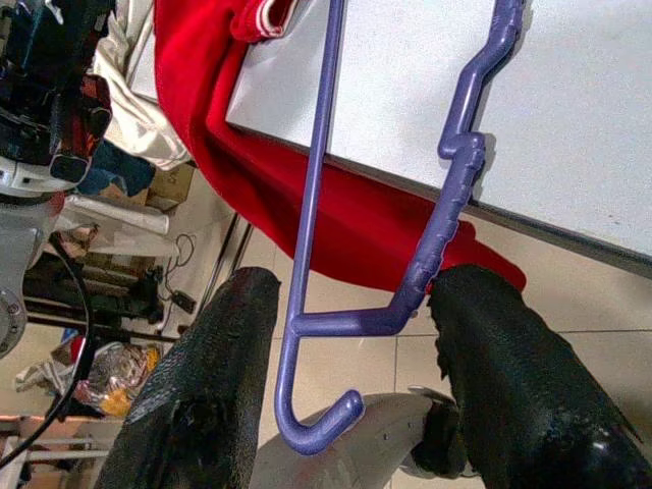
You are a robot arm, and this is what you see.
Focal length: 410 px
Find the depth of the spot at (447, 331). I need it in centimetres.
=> 9 centimetres
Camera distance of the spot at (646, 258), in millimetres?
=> 77 millimetres
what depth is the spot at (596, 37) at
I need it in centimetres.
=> 9 centimetres
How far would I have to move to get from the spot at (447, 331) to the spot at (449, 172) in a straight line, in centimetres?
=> 4 centimetres
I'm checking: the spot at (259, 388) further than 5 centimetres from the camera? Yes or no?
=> yes
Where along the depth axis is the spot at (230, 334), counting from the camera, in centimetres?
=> 7 centimetres
